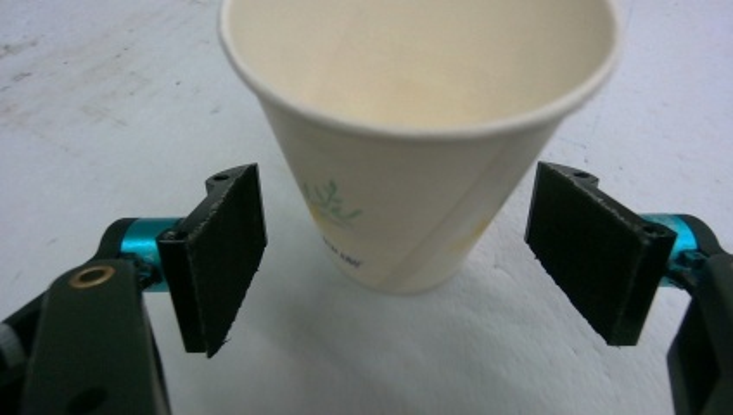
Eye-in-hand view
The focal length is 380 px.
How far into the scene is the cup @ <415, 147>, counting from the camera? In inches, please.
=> The z-distance from the camera to the cup @ <415, 147> is 2.1 inches.
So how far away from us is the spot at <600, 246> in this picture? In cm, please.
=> The estimated depth of the spot at <600, 246> from the camera is 7.9 centimetres.
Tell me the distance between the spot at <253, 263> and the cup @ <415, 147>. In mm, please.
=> Measured point to point, the spot at <253, 263> and the cup @ <415, 147> are 64 millimetres apart.
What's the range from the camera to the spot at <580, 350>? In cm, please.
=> From where the picture was taken, the spot at <580, 350> is about 11.0 centimetres away.
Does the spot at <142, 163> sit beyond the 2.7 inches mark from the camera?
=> Yes
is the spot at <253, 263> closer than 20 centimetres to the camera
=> Yes
